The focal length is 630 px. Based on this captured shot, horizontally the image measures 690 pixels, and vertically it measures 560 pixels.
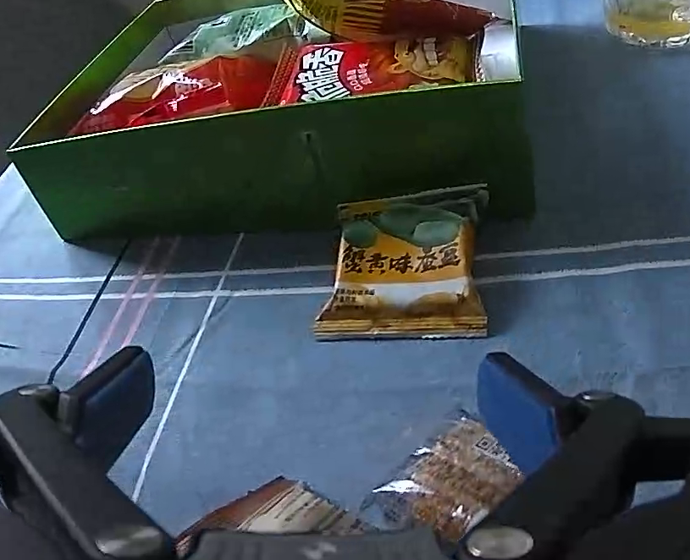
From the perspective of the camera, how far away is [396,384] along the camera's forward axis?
231mm

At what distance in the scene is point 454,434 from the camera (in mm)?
194

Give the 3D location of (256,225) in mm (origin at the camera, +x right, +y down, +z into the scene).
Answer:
(-44, -27, 312)

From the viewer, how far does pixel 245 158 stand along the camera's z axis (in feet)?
0.922

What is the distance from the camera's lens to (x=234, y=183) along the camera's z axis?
0.964 feet

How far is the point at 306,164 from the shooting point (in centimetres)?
27.7

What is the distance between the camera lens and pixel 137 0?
646 millimetres

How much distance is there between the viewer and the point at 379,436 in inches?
8.55

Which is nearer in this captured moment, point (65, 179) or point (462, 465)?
point (462, 465)

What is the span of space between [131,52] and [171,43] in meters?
0.054

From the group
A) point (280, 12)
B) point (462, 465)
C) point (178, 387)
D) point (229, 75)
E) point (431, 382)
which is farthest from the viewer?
point (280, 12)

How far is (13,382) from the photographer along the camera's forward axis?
0.279 metres

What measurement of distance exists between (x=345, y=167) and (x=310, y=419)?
111mm

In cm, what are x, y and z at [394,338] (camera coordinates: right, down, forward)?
(1.9, 2.3, 24.7)

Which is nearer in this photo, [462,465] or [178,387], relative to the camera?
[462,465]

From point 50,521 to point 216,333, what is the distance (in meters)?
0.209

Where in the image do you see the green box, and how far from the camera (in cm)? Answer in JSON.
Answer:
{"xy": [275, 179], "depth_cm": 28.7}

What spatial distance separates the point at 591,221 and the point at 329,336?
124 mm
